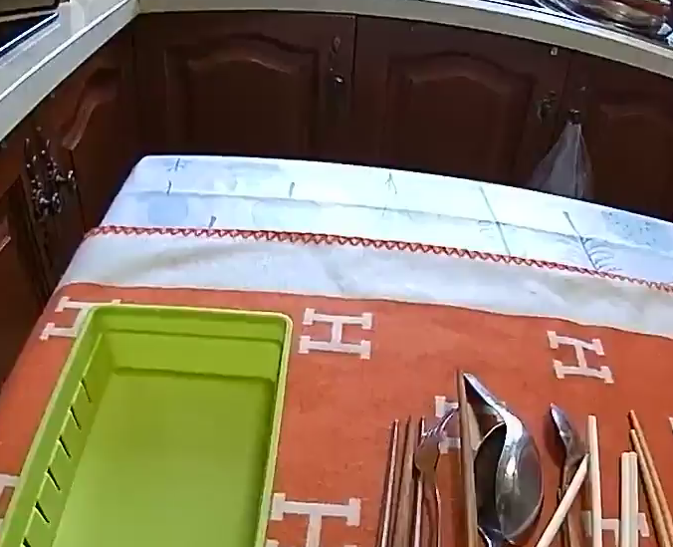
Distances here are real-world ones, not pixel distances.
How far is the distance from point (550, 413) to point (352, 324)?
0.469 feet

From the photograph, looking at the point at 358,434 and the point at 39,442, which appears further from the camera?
the point at 358,434

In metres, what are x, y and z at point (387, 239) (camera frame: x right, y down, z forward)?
(0.042, -0.029, 0.507)

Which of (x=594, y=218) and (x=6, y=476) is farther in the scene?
(x=594, y=218)

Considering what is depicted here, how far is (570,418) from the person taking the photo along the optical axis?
361 millimetres

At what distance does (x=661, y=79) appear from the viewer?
0.967 m

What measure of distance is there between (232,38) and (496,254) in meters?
0.654

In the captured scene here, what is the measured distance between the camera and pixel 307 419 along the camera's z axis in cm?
34.4

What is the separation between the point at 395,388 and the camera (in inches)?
14.57

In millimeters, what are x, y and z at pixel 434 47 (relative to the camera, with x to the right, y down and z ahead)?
(166, -382, 968)

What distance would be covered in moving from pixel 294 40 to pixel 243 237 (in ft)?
1.936

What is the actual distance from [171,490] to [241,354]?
9.1 centimetres

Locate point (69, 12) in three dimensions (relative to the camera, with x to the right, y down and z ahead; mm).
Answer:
(-370, -406, 787)

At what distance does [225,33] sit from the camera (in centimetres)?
94.5

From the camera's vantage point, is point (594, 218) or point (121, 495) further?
point (594, 218)

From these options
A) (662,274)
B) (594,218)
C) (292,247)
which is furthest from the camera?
(594,218)

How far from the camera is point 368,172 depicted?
0.605 metres

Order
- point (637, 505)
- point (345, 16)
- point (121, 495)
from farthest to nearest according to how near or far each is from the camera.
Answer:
point (345, 16), point (637, 505), point (121, 495)

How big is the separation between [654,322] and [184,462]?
0.384m

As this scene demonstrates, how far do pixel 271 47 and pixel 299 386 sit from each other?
0.749 m

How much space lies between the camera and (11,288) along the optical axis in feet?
1.918

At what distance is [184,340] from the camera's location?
350mm

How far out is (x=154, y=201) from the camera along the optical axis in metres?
0.533
